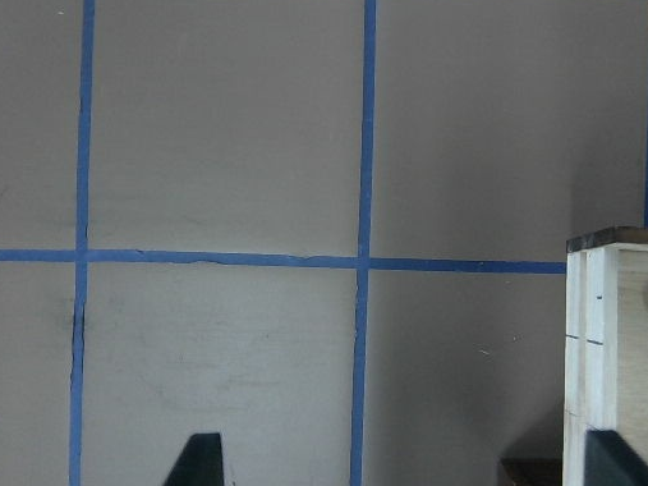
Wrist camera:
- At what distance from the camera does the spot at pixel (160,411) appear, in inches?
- 20.4 inches
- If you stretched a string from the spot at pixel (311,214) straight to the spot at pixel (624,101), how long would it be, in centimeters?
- 28.3 centimeters
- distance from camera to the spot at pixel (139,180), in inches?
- 20.3 inches
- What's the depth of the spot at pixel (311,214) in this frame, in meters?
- 0.506 meters
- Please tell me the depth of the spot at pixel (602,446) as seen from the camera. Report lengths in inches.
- 5.0 inches
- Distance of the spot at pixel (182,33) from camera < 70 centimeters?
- Yes
